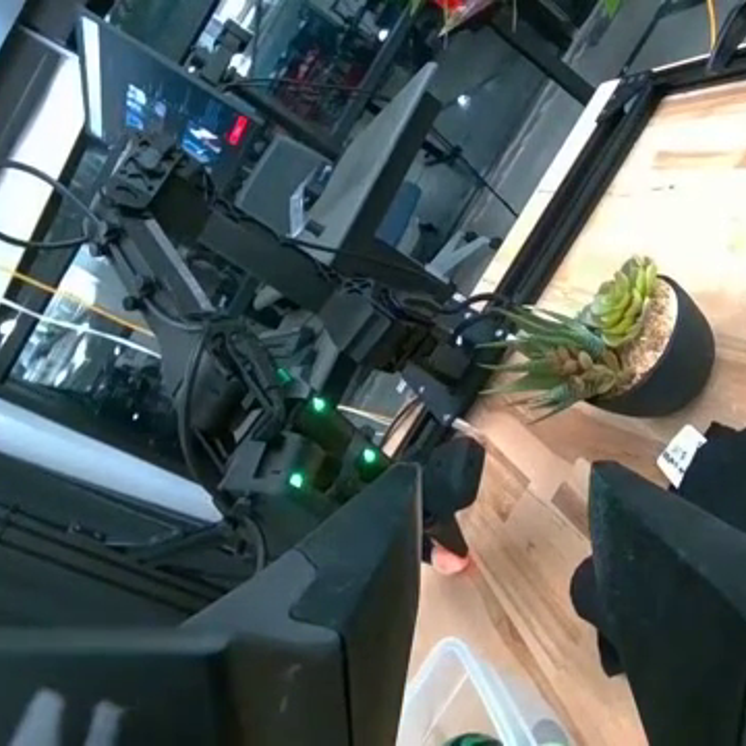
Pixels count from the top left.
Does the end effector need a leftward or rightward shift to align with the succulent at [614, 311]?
right
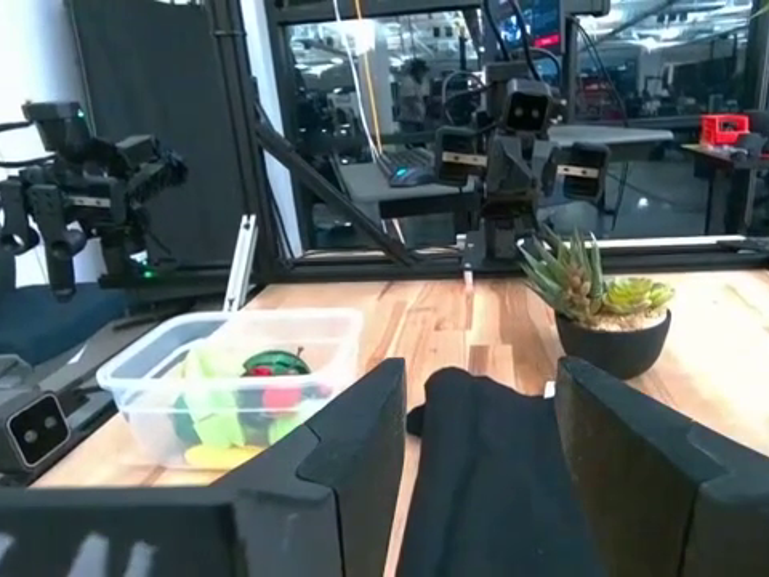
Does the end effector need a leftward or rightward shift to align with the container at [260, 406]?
left
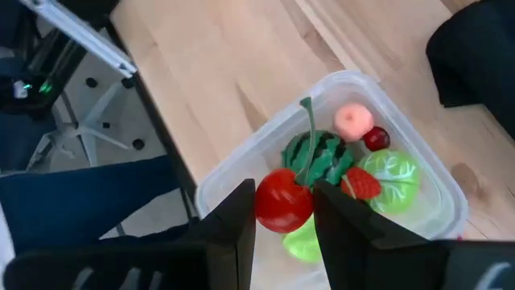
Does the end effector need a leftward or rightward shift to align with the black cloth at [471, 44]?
right
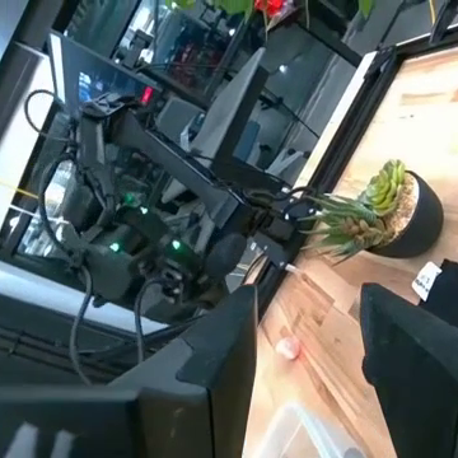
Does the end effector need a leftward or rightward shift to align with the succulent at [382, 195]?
right
